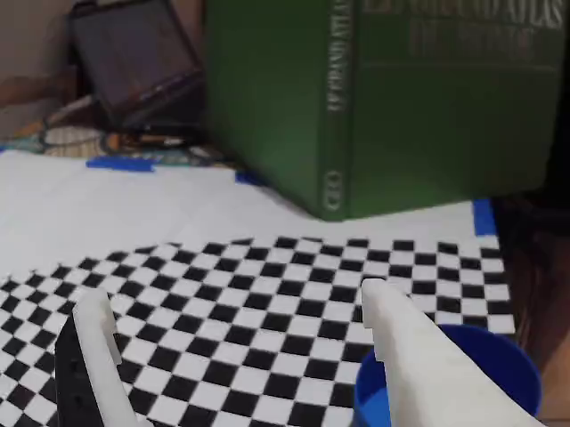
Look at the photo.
If you measured from the camera, would the spot at (372, 142) or the box near (504, 359) be closer? Reply in plain English.
It looks like the box near (504, 359) is nearer.
How far into the scene is the spot at (127, 329), counting from the camera? Reply in plain English.
Approximately 31.7 centimeters.
Which would the camera see as farther away: the spot at (51, 302) or the spot at (515, 131)? Reply in plain English.
The more distant is the spot at (515, 131).
Compute the depth of the spot at (239, 365) in camera coordinates. Reply in plain English.
Close to 29.5 centimeters.
farther from camera: the spot at (360, 192) or the spot at (184, 400)? Reply in plain English.
Looks like the spot at (360, 192).
how far is the box near (504, 359) from the spot at (372, 142) in real life
Reply in plain English.
Estimated: 24.3 centimeters.
